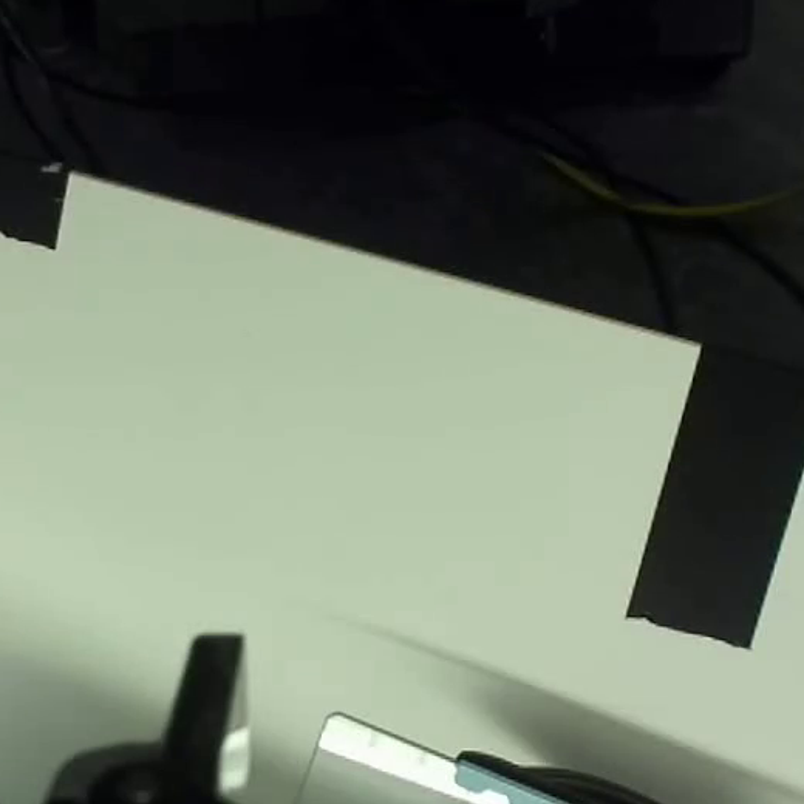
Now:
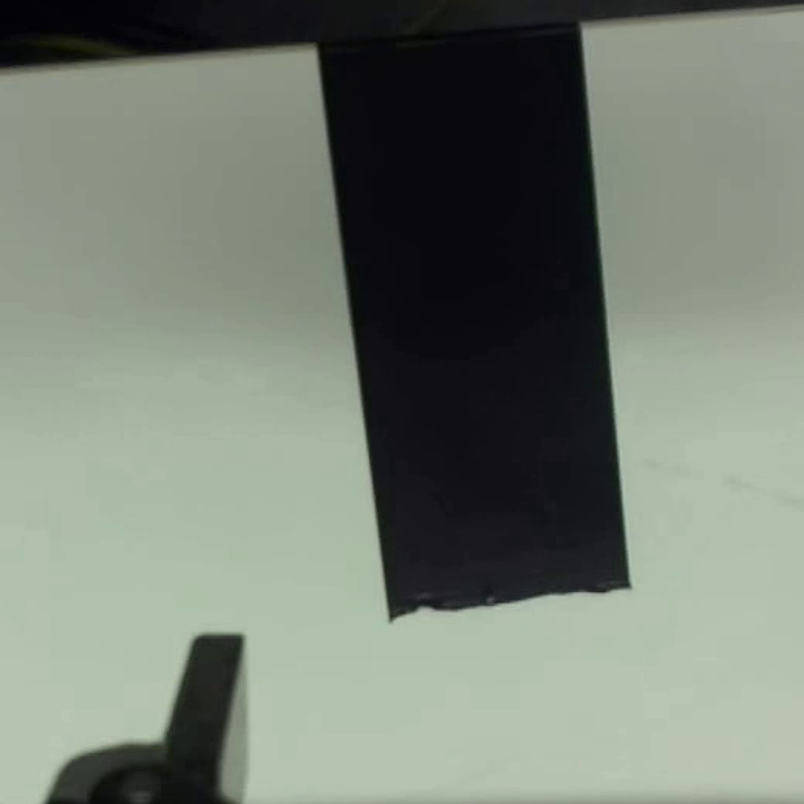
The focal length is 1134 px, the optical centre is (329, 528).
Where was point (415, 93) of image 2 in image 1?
[750, 380]
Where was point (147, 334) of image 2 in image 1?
[580, 440]
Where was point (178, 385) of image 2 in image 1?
[584, 467]
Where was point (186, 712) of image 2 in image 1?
on the gripper
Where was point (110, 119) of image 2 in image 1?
[605, 341]
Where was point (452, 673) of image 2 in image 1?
[657, 650]
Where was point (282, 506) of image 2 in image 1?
[609, 540]
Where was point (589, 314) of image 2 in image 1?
[793, 508]
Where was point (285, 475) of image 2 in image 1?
[616, 527]
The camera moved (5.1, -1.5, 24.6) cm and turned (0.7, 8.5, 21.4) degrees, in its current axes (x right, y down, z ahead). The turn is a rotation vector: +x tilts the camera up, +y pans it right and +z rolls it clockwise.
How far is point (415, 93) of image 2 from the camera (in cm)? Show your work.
Same point in image 1: (750, 380)
Lens distortion: small
Without the rotation = (750, 380) rotated by (-0.7, -8.5, -21.4) degrees = (494, 292)
Parallax in y = 292 − 93 = 199 px
Pixels from centre = 292 − 528 = -236 px
Depth = (focal length × move down − pixels from centre × move ahead) / parallax = (1134 × (-1.5) − (-236) × 24.6) / 199 = (-1701 − (-5805.6)) / 199 = 4104.6 / 199 = 20.6 cm
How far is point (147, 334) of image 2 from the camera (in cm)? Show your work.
Same point in image 1: (580, 440)
Lens distortion: small
Without the rotation = (580, 440) rotated by (-0.7, -8.5, -21.4) degrees = (366, 402)
Parallax in x = 366 − 147 = 219 px
Pixels from centre = 366 − 329 = 37 px
Depth = (focal length × move right − pixels from centre × move ahead) / parallax = (1134 × 5.1 − 37 × 24.6) / 219 = (5783.4 − 910.2) / 219 = 4873.2 / 219 = 22.3 cm
